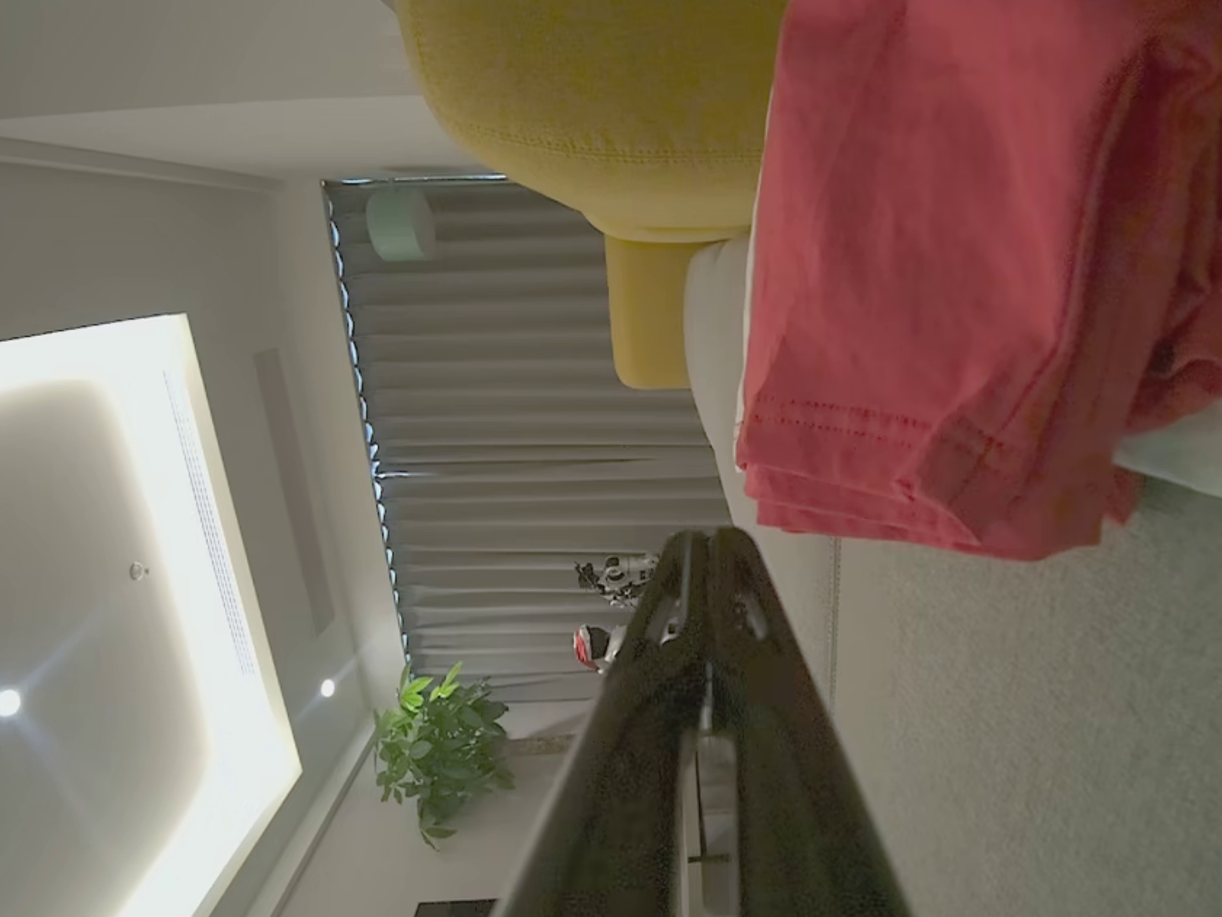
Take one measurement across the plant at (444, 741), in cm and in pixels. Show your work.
Actual size ≈ 68.6 cm
Endpoints: (382, 792), (495, 701)
Size in the image = √((495 − 382)² + (792 − 701)²) = 145 px
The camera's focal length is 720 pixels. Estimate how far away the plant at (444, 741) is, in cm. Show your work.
Depth = focal length × actual size ÷ size in the image = 720 × 68.6 ÷ 145 = 340.6 cm
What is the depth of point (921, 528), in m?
0.16
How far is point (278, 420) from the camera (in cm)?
350.0
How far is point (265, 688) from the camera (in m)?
3.19
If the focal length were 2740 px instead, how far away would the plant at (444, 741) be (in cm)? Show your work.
Depth = focal length × actual size ÷ size in the image = 2740 × 68.6 ÷ 145 = 1296.3 cm
